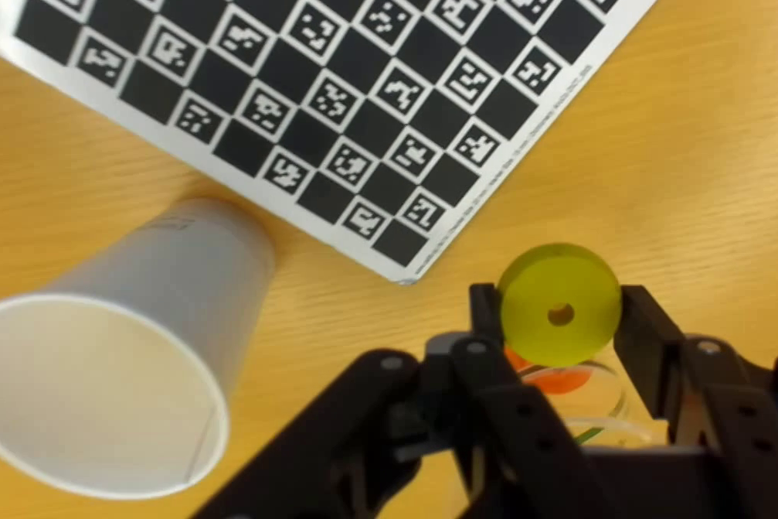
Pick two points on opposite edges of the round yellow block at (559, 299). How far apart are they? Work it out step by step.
Real size ≈ 3.7 cm
Edges: (552, 242), (568, 366)
Size in the image = √((568 − 552)² + (366 − 242)²) = 125 px
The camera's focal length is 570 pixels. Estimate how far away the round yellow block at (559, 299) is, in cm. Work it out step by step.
Depth = focal length × real size / size in the image = 570 × 3.7 / 125 = 16.9 cm
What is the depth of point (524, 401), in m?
0.099
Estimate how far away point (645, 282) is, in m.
0.289
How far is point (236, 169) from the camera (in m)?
0.247
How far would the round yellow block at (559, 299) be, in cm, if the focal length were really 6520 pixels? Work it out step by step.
Depth = focal length × real size / size in the image = 6520 × 3.7 / 125 = 193.0 cm
